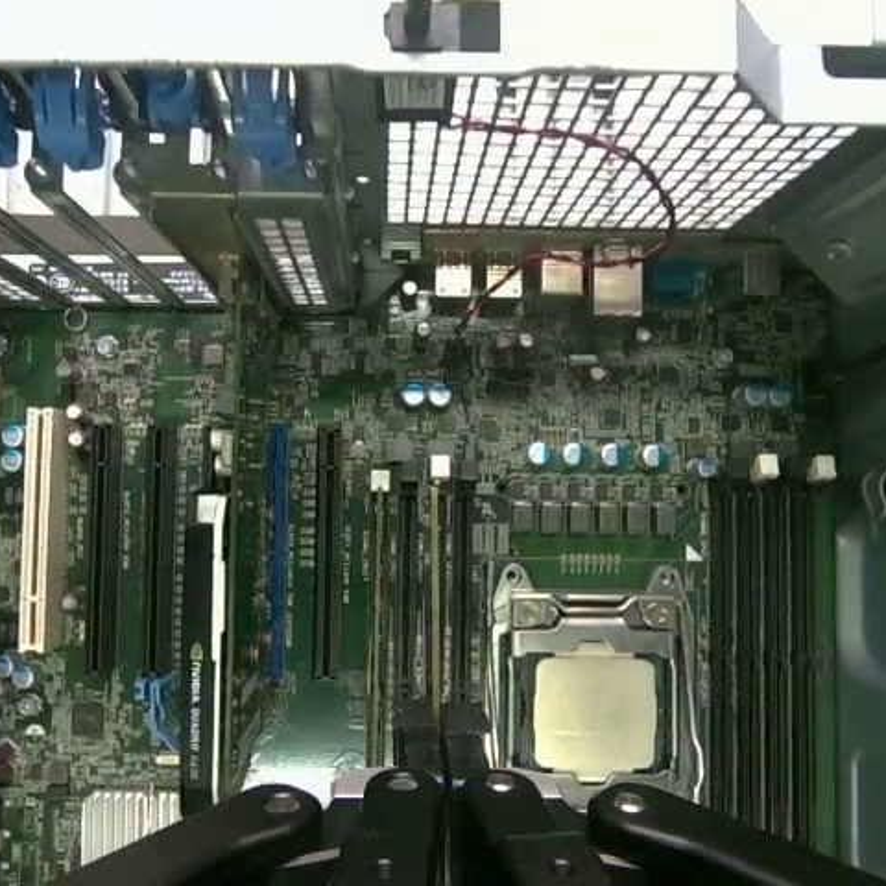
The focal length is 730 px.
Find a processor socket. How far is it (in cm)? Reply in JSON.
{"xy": [595, 709], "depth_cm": 25.8}
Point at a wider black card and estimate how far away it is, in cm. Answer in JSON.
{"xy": [202, 645], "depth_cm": 19.7}
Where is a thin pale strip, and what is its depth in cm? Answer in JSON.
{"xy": [434, 593], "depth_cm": 26.3}
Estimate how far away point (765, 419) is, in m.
0.271
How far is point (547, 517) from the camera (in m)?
0.264
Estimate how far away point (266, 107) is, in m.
0.149
